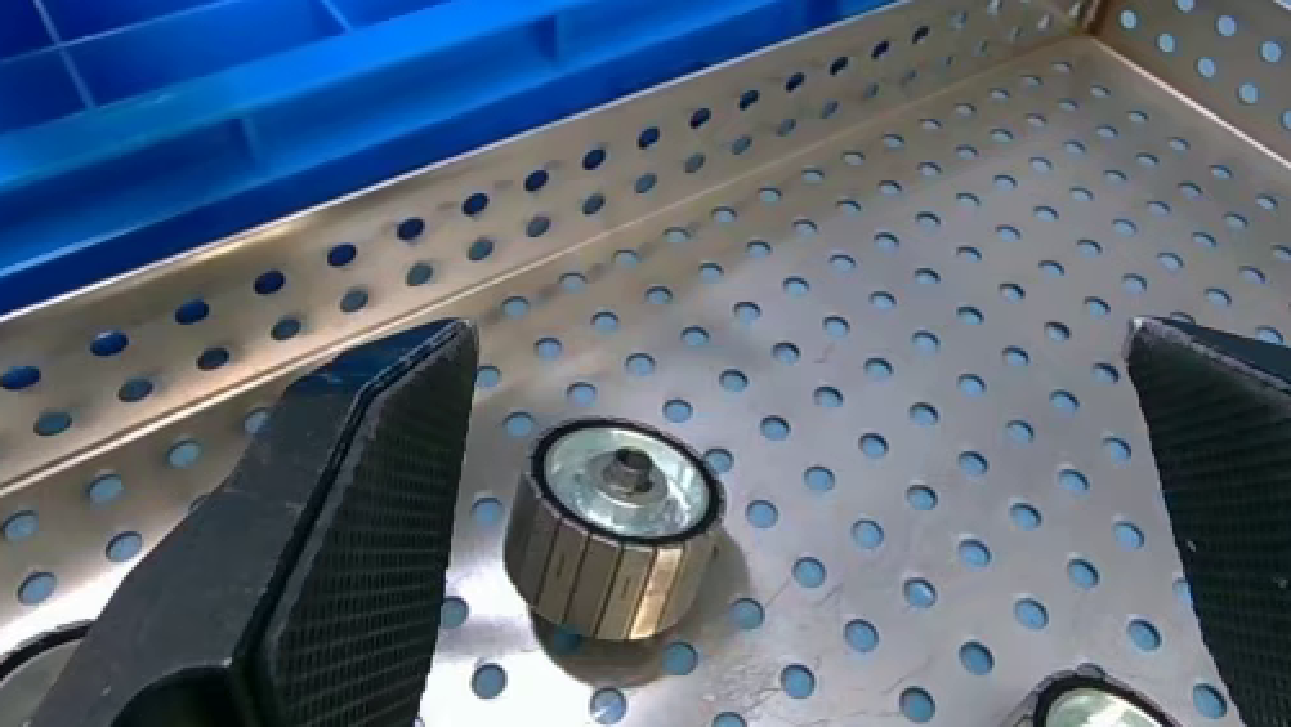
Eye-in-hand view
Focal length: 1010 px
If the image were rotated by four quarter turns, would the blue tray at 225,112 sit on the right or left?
left

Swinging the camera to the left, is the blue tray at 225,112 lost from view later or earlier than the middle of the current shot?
later

